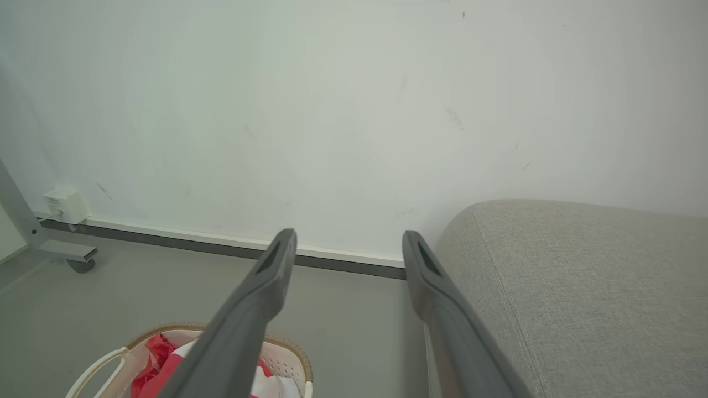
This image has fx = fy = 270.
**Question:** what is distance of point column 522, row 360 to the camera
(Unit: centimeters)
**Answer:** About 22.8 cm from the camera.

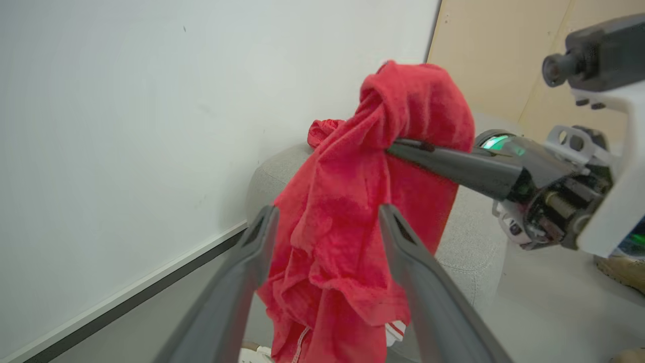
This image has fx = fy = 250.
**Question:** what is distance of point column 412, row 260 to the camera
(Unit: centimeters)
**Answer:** About 7.6 cm from the camera.

